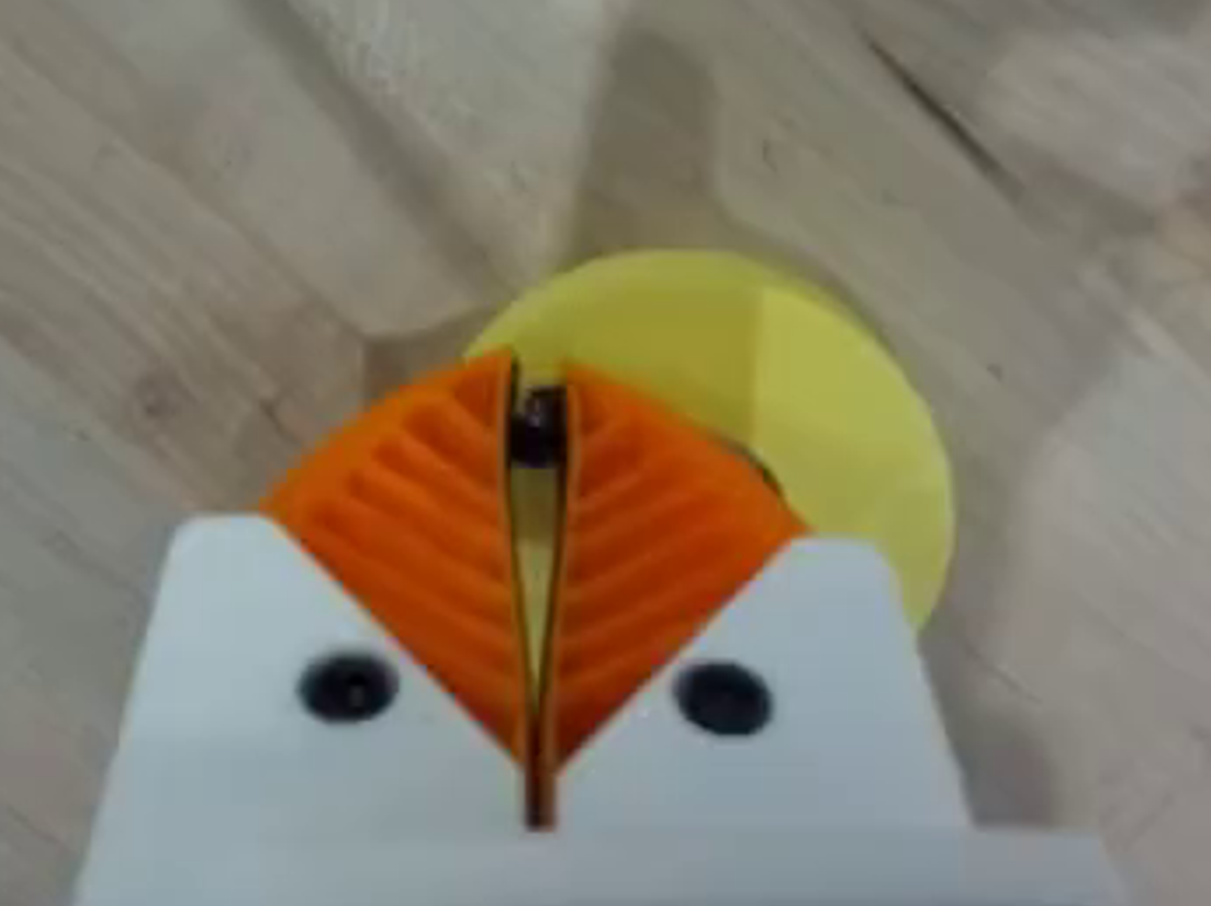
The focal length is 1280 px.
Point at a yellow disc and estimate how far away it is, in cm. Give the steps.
Pixel: (698, 323)
Endpoints: (568, 274), (950, 508)
Apparent size = √((950 − 568)² + (508 − 274)²) = 448 px
Physical size ≈ 7.6 cm
Distance = focal length × physical size / apparent size = 1280 × 7.6 / 448 = 21.7 cm
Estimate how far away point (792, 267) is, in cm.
21.6
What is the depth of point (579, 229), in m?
0.22
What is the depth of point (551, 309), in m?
0.21
